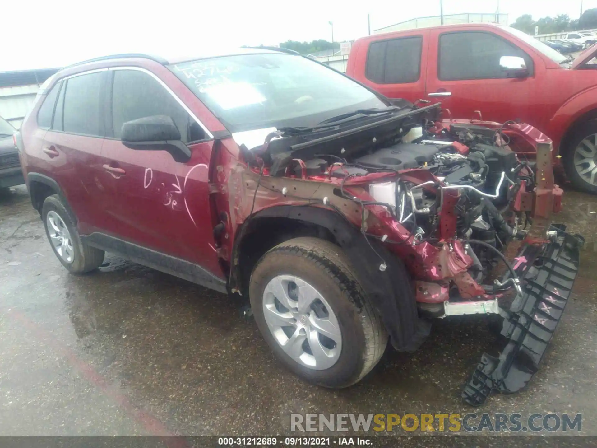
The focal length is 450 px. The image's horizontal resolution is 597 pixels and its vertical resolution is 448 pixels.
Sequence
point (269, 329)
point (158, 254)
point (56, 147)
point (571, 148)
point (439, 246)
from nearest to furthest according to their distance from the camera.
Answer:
point (439, 246)
point (269, 329)
point (158, 254)
point (56, 147)
point (571, 148)

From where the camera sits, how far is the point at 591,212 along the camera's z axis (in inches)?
176

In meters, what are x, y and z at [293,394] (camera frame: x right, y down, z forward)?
(-0.03, 0.94, 2.48)

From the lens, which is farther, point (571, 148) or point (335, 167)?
point (571, 148)

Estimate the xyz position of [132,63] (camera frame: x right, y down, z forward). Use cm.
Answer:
(-116, -112, 314)

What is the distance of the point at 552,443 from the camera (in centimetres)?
203

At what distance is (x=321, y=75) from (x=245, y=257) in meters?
1.74

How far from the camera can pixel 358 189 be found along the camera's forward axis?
2.08 metres

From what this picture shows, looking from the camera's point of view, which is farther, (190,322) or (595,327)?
(190,322)

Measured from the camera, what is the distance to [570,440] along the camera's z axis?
2.04 meters

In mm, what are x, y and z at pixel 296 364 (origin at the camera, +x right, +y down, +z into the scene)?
(-13, 786, 2520)

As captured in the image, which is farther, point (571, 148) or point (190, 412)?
point (571, 148)

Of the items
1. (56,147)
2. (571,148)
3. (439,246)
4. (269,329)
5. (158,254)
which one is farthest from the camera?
(571,148)

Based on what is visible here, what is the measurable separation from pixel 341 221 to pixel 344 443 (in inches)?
42.1

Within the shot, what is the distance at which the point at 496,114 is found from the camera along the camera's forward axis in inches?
204

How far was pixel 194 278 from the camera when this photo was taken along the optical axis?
3002 mm

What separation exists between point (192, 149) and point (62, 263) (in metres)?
2.56

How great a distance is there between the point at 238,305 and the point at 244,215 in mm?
1173

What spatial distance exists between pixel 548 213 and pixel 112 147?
9.50ft

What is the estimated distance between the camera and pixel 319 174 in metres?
2.31

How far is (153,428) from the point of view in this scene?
2.37m

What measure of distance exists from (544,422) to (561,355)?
555 mm

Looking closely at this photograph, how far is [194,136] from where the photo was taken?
2701mm
